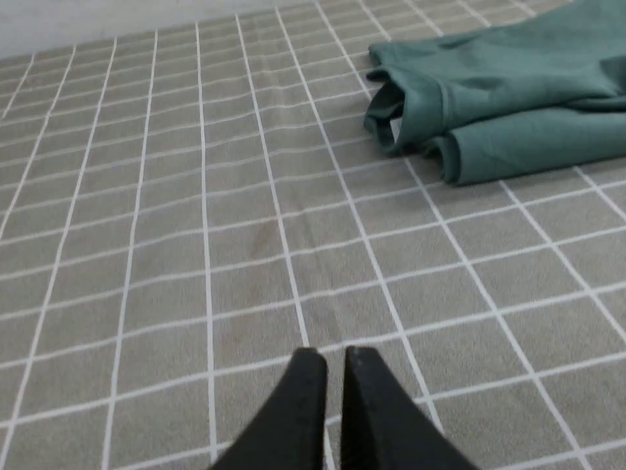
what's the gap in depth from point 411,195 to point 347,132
Point 347,132 sits 0.079 m further back.
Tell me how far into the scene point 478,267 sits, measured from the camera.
0.319 m, roughly.
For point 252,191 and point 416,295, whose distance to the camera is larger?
Point 252,191 is more distant.
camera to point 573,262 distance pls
I'd estimate 0.311 m.
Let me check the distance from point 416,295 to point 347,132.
Best guess: 0.190 m.
